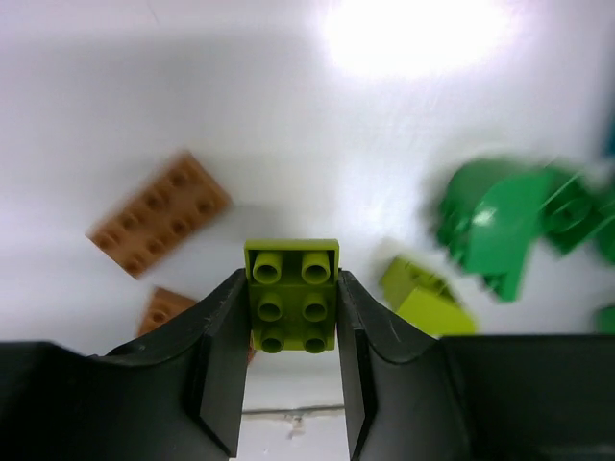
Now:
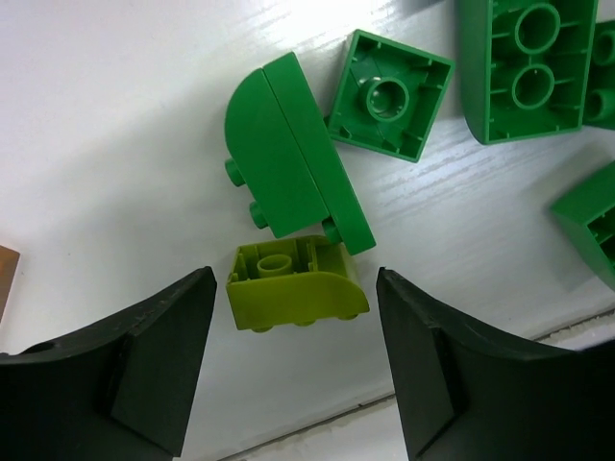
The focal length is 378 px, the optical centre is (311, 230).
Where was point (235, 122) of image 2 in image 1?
[488, 196]
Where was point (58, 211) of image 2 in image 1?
[286, 184]
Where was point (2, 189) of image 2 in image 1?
[256, 152]
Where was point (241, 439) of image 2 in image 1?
[301, 400]
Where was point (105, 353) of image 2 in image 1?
on the gripper
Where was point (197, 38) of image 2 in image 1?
[458, 117]
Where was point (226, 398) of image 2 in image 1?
[312, 364]
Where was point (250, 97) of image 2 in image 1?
[506, 186]
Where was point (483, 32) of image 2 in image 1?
out of view
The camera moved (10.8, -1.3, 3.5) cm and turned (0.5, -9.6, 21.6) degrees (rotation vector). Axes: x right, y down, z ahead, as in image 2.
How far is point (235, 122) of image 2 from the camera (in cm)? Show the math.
Match in image 1: (488, 196)
Lens distortion: small
With the camera's turn undone = (488, 196) rotated by (-0.5, 9.6, -21.6) degrees = (543, 115)
Disparity in x = 543 - 235 = 308 px
Pixels from centre = 543 - 311 = 232 px
Depth = (focal length × move right - pixels from centre × move ahead) / disparity = (378 × 10.8 - 232 × 3.5) / 308 = (4082.4 - 812) / 308 = 3270.4 / 308 = 10.6 cm
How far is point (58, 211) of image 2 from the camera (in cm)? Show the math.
Match in image 1: (286, 184)
Lens distortion: small
With the camera's turn undone = (286, 184) rotated by (-0.5, 9.6, -21.6) degrees = (333, 188)
Disparity in x = 333 - 58 = 275 px
Pixels from centre = 333 - 311 = 22 px
Depth = (focal length × move right - pixels from centre × move ahead) / disparity = (378 × 10.8 - 22 × 3.5) / 275 = (4082.4 - 77) / 275 = 4005.4 / 275 = 14.6 cm
